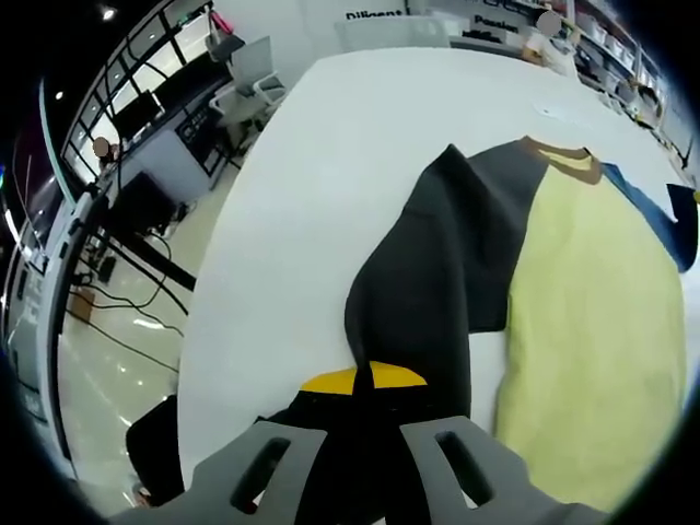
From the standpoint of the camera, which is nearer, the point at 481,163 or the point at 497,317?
the point at 497,317

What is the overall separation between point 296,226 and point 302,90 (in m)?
0.395

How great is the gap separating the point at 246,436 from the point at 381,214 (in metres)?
0.162

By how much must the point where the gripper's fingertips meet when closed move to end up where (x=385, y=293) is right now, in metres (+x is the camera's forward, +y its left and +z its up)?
(0.008, -0.020, 0.032)

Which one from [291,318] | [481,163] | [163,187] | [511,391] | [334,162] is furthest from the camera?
[163,187]

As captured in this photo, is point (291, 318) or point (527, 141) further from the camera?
point (527, 141)

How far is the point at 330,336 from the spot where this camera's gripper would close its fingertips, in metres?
0.019

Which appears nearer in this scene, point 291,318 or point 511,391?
point 511,391

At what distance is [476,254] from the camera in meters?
0.135

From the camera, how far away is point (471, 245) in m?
0.137

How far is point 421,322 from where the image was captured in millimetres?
118

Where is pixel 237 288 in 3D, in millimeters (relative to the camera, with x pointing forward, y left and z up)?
(168, 94, -21)

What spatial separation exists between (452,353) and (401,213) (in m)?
0.101

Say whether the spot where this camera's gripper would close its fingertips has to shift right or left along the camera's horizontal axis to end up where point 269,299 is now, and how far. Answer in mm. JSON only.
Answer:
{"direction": "left", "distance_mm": 59}

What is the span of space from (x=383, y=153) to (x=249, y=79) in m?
1.889

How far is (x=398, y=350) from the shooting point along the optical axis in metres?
0.114

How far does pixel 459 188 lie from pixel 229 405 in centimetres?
22.9

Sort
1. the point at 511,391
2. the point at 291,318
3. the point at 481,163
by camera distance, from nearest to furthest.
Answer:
the point at 511,391, the point at 291,318, the point at 481,163

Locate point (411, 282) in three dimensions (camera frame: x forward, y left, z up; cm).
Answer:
(13.1, -3.3, -1.2)

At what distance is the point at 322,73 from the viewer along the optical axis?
0.440 metres

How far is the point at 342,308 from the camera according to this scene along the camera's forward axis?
5.69 inches

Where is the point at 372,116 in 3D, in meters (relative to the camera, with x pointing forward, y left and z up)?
(0.257, -0.022, 0.189)

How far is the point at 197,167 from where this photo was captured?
1.357 metres

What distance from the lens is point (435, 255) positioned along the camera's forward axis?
0.448ft

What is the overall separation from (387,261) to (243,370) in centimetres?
12.4

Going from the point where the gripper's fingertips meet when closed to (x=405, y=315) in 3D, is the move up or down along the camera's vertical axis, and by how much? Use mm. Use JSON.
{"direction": "up", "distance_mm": 22}

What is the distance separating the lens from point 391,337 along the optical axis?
0.118m
